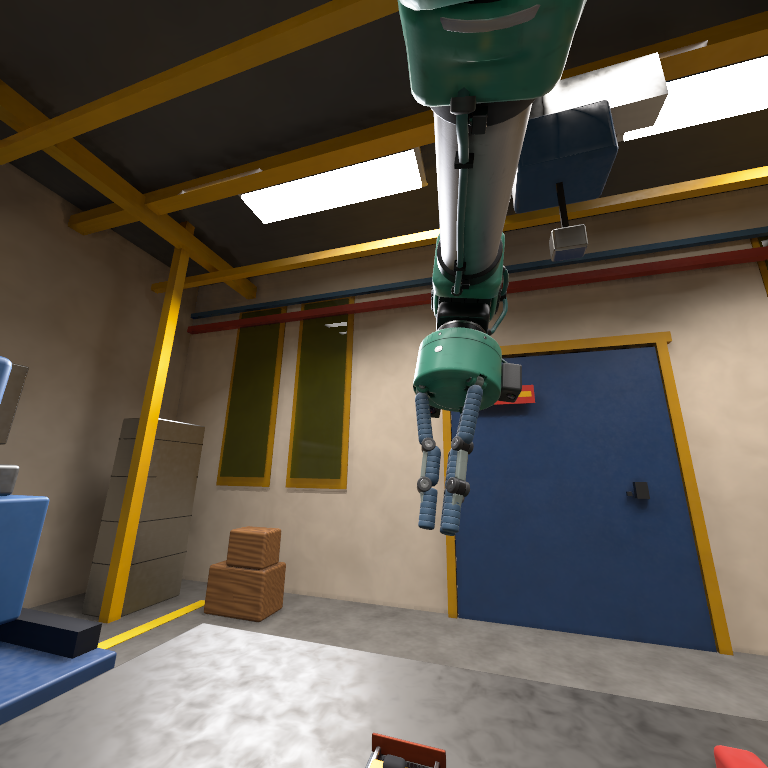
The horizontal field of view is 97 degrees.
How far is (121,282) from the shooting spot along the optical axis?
4.582 meters

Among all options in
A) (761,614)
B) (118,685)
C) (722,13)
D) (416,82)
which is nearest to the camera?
(416,82)

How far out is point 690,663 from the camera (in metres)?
2.641

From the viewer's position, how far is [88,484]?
4.061 m

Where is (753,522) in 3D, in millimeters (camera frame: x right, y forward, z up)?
(3263, 3006, -1223)

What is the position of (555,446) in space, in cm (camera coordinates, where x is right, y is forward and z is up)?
(179.1, 355.4, -65.3)

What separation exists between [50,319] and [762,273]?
24.891 ft

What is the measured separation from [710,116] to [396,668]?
4.367m

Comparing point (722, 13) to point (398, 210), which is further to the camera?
point (398, 210)

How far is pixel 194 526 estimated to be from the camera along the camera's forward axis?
4.667 metres

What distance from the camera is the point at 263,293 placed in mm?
5375

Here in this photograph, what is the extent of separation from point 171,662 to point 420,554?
3162 millimetres

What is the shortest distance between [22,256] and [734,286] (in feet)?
24.431

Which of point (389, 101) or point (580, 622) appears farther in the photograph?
point (580, 622)

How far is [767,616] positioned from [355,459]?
3940mm

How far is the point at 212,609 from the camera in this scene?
3382 mm

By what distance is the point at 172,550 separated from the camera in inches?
151.67

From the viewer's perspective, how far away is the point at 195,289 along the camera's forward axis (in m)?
5.766

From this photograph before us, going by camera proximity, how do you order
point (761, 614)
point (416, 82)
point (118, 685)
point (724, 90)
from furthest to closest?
point (761, 614) > point (724, 90) > point (118, 685) > point (416, 82)

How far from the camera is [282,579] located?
3.589 meters

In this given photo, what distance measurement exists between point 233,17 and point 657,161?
3.943m

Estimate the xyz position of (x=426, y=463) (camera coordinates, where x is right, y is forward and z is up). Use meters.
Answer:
(0.044, 0.353, -0.082)
